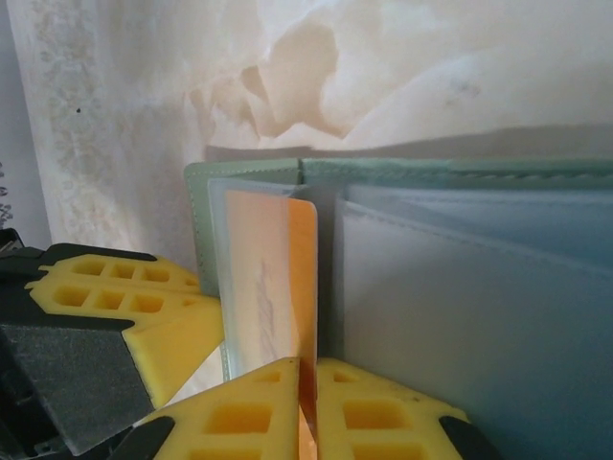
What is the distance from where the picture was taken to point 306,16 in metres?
0.09

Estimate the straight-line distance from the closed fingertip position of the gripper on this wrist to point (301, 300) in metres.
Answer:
0.02

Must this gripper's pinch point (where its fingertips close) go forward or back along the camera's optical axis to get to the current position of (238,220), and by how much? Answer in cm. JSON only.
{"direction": "forward", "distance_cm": 2.5}

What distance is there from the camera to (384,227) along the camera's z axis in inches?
3.12

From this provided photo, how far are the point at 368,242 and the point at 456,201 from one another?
0.02 meters

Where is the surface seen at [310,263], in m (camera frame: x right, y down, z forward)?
(0.001, 0.007, 0.088)

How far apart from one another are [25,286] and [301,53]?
114mm

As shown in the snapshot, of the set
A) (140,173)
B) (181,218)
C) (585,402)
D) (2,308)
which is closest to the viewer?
(585,402)

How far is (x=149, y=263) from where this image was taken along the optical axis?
152 millimetres

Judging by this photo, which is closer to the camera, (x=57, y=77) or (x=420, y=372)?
(x=420, y=372)

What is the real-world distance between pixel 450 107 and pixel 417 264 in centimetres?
3.0

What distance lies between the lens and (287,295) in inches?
3.94

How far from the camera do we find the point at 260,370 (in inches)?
3.23

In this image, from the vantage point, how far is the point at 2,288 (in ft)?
0.40

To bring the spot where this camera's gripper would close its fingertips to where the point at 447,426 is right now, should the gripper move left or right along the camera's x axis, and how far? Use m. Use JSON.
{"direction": "right", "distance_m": 0.022}

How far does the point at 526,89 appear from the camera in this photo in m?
0.06

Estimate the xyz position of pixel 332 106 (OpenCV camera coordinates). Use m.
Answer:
(0.006, -0.030, 0.090)

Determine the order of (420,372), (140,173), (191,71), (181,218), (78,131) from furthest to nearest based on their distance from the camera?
(78,131), (140,173), (181,218), (191,71), (420,372)

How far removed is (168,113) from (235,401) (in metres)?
0.13

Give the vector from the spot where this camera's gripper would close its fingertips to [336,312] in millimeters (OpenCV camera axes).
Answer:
(7, -16, 1)

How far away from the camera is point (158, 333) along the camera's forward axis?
4.74 inches

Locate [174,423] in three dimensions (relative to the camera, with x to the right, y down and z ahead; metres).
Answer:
(-0.022, 0.031, 0.062)

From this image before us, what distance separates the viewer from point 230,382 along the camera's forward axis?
77 millimetres

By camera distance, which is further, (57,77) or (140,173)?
(57,77)

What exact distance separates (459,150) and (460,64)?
0.01 m

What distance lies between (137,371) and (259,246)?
5.9 cm

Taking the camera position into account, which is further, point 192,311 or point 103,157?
point 103,157
